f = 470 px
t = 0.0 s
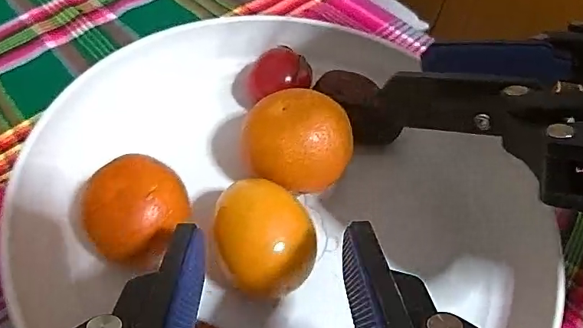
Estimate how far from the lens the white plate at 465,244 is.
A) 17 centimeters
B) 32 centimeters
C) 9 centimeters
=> A
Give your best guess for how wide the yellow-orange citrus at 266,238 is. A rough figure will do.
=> 3 centimeters
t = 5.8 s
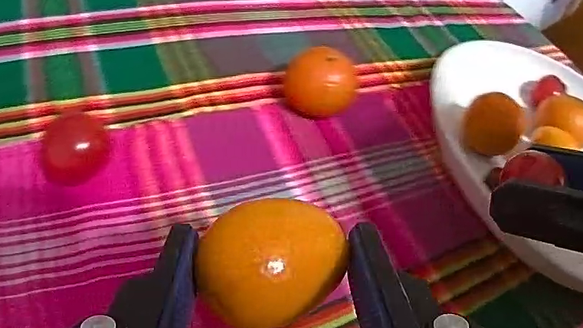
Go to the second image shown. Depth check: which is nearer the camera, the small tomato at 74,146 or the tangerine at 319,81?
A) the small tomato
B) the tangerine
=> A
